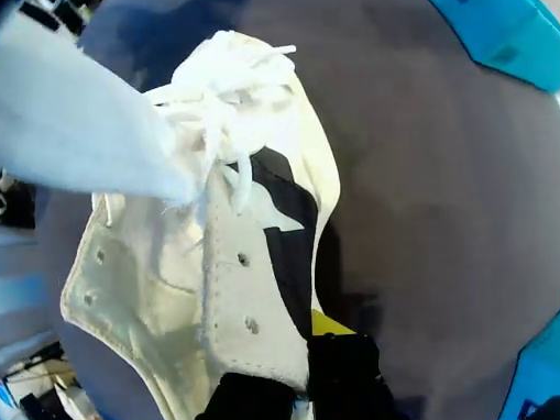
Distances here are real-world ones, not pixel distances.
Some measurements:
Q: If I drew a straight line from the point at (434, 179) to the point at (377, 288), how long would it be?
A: 0.105 metres
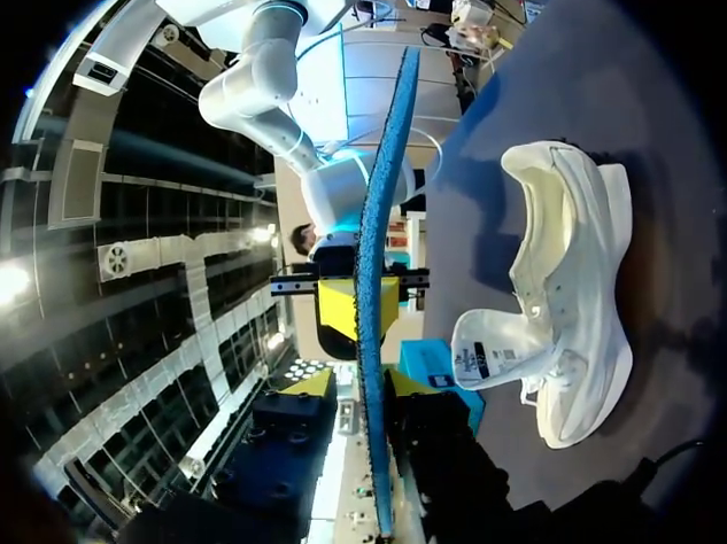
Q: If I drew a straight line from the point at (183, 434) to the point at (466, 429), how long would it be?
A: 5.634 metres
